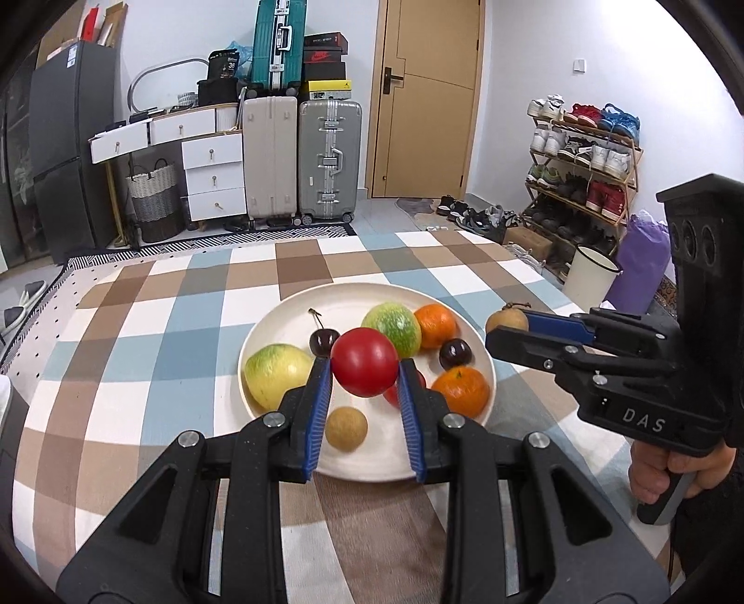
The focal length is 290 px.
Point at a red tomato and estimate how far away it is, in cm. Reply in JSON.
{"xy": [362, 357], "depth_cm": 11.0}
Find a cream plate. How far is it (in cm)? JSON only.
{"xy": [381, 460], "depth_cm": 16.1}
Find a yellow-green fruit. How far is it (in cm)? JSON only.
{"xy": [280, 368], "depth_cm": 16.5}
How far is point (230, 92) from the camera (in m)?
1.142
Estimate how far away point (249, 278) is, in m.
0.331
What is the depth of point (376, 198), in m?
2.204
